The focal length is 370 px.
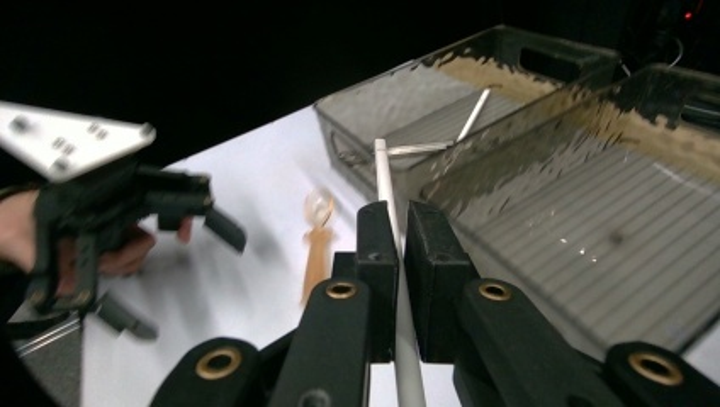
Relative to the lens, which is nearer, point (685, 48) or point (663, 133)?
point (663, 133)

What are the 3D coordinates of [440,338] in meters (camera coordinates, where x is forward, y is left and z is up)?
(0.075, -0.016, -0.028)

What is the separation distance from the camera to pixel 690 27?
1.265m

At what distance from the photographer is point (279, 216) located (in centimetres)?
37.5

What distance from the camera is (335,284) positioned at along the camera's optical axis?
0.230 ft

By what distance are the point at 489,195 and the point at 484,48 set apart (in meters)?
0.244

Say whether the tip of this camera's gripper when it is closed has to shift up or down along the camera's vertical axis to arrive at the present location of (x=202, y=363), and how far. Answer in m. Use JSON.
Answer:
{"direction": "down", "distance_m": 0.017}

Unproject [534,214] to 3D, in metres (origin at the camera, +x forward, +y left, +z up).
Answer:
(0.316, -0.150, -0.010)

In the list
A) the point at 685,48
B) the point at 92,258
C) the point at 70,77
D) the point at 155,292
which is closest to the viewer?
the point at 92,258

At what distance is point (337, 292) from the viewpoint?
0.069 m

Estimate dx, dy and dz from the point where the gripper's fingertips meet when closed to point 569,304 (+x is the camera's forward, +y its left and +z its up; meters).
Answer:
(0.138, -0.134, -0.062)

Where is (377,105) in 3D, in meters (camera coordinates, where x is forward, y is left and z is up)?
(0.417, -0.021, 0.110)

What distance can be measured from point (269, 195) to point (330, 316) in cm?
35.3

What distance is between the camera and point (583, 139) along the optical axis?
1.079 ft

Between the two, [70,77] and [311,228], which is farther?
[70,77]

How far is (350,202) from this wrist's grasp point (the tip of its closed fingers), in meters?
0.257

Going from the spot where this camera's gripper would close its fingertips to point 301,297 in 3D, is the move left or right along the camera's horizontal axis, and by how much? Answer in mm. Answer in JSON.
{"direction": "left", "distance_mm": 56}

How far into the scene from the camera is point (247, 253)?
345 mm

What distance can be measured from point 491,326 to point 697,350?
0.809 ft

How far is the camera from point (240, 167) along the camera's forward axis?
455 millimetres

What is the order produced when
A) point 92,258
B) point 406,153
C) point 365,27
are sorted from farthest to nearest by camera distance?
point 365,27
point 406,153
point 92,258

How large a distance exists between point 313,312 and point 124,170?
267 mm

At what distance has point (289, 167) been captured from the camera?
1.430 ft

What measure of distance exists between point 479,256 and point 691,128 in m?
0.260

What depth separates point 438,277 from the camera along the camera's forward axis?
0.072m

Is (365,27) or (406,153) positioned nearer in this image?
(406,153)

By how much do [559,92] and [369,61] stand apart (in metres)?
0.840
